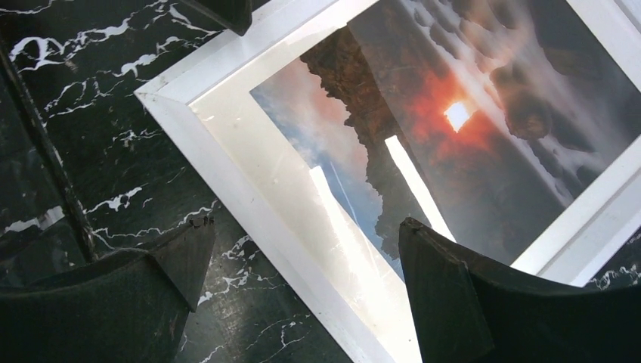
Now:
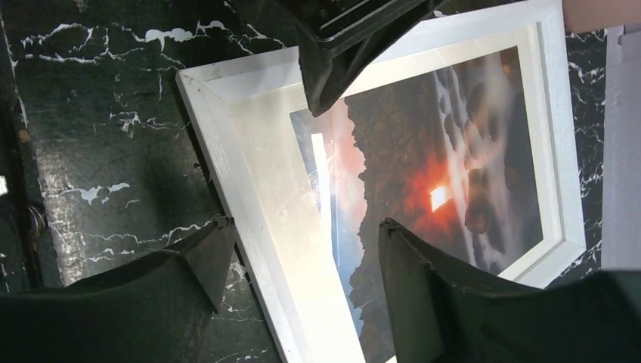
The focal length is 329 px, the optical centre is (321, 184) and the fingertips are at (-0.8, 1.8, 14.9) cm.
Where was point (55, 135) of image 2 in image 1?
[81, 165]
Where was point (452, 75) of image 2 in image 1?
out of view
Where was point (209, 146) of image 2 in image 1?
[178, 144]
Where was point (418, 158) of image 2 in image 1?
[411, 83]
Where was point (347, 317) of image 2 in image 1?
[388, 271]
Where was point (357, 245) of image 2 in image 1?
[371, 192]
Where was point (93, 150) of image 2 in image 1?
[108, 168]
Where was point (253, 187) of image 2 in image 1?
[236, 166]
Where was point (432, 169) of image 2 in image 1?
[436, 88]
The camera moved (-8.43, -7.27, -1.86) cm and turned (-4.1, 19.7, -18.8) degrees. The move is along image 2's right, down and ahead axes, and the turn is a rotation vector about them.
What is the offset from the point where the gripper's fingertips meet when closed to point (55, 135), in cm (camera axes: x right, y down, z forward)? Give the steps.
In image 1: (81, 165)
Lens distortion: small
Without the rotation = (81, 165) rotated by (4.1, -19.7, 18.8) degrees = (-132, -7)
Disparity in x = -132 − 55 = -187 px
Pixels from centre = -132 − 321 = -453 px
Depth = (focal length × move right − pixels from centre × move ahead) / disparity = (329 × (-8.43) − (-453) × (-1.86)) / (-187) = (-2773.47 − 842.58) / (-187) = -3616.05 / (-187) = 19.3 cm
Right of the camera ≈ -15.8 cm
Down from the camera ≈ -2.9 cm
Offset = (right, down, depth) − fingertips = (-15.8, -2.9, 19.3) − (-0.8, 1.8, 14.9) = (-15.0, -4.7, 4.4) cm
Between the fingers? no
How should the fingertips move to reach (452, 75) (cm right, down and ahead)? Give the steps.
In image 1: out of view, so can't triangulate
Depth ≈ 33.1 cm
Right of the camera ≈ 13.3 cm
Down from the camera ≈ -11.1 cm
Offset = (right, down, depth) − fingertips = (13.3, -11.1, 33.1) − (-0.8, 1.8, 14.9) = (14.1, -12.9, 18.2) cm
Between the fingers? no
